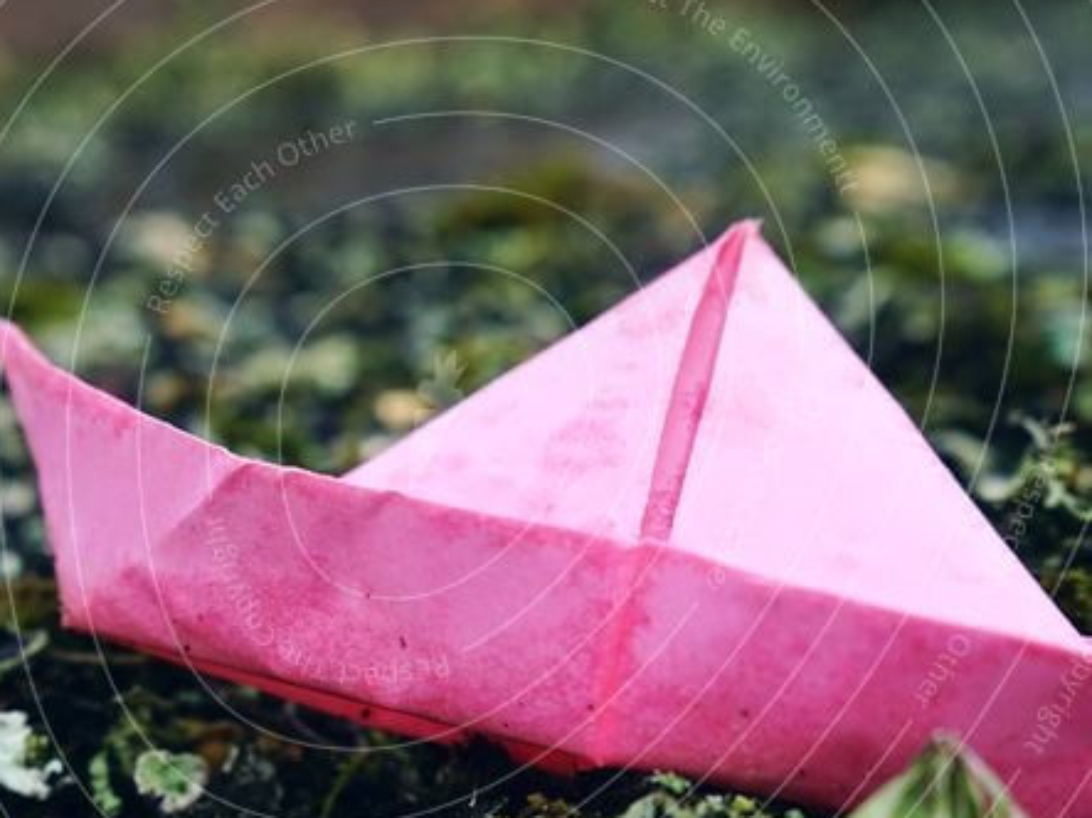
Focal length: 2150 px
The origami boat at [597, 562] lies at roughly 20 cm from the camera.
